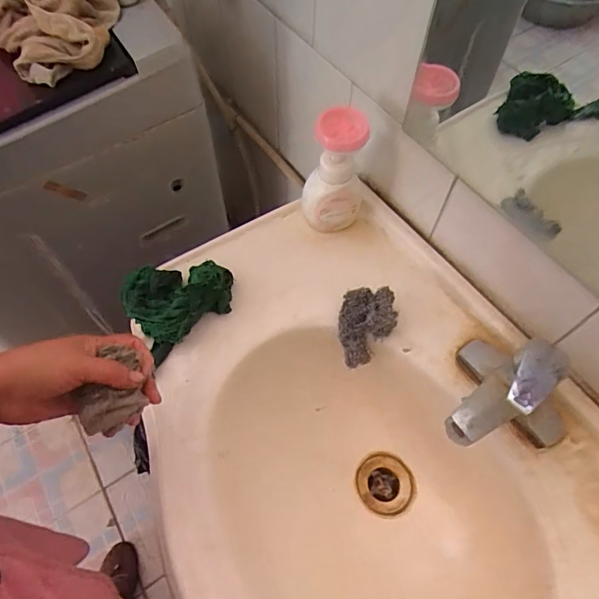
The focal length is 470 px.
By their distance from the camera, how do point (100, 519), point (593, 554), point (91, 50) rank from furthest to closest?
1. point (100, 519)
2. point (91, 50)
3. point (593, 554)

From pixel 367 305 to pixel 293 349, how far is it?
0.117 metres

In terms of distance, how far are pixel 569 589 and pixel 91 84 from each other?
795 mm

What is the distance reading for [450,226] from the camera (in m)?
0.631

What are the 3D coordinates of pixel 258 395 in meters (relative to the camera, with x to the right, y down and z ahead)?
(-0.054, 0.120, 0.606)

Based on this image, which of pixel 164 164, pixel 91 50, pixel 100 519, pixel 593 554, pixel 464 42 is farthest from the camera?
pixel 100 519

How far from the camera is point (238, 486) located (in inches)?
21.80

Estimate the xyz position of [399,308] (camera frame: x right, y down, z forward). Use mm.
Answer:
(131, 10, 635)

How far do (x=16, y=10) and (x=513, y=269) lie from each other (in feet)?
2.498

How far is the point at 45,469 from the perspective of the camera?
131.7 cm

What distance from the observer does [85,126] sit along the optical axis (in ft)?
2.065

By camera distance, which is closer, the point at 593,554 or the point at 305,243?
the point at 593,554

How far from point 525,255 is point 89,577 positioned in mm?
531

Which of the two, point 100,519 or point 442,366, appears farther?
point 100,519

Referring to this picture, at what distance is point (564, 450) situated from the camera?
1.842 ft

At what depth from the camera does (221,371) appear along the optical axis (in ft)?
1.928

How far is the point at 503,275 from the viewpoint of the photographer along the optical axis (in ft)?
1.950

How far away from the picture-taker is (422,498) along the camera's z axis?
0.651 metres

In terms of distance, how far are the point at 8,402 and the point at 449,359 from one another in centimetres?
48.0

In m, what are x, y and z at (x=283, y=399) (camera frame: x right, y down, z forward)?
(-0.023, 0.130, 0.632)

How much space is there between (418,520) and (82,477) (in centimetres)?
103.2

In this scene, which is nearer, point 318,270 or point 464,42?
point 318,270

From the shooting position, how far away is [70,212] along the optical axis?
2.384 feet
